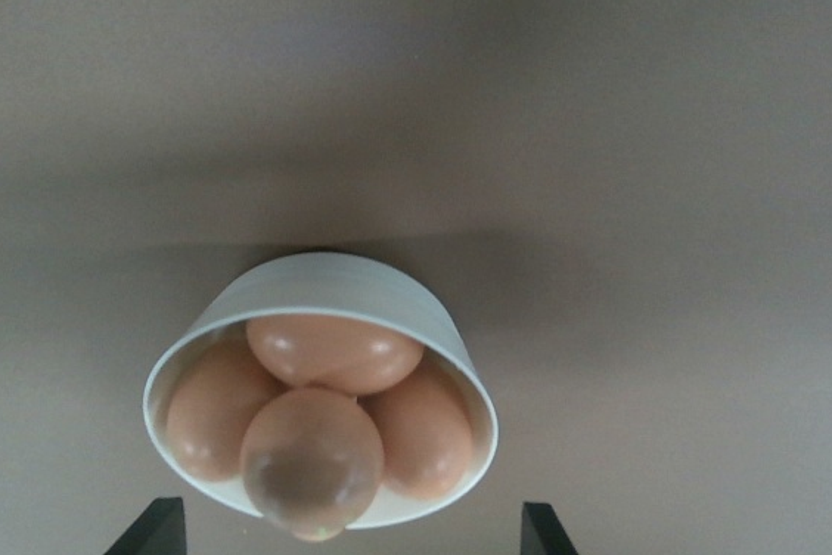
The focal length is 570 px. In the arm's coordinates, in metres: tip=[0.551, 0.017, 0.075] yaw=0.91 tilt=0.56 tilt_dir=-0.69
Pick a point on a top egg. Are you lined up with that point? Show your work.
Top egg: at (312, 459)
Spot straight below the gripper: (360, 488)
Error right in the image: about -0.013 m
Error up in the image: about 0.013 m
Image right, in the arm's axes = (cos(yaw), sin(yaw)) = (cos(0.91), sin(0.91)) = (0.614, 0.790)
Image up, in the arm's axes = (-sin(yaw), cos(yaw)) = (-0.790, 0.614)
Move = error right * image right + error up * image up = -0.013 * (0.614, 0.790) + 0.013 * (-0.790, 0.614) = (-0.018, -0.002) m
New position = tip + move = (0.551, 0.017) + (-0.018, -0.002) = (0.533, 0.015) m
Distance to move = sqrt((-0.018)^2 + (-0.002)^2) = 0.018 m
Lined up (within 0.02 m)? 0.018 < 0.02, so yes
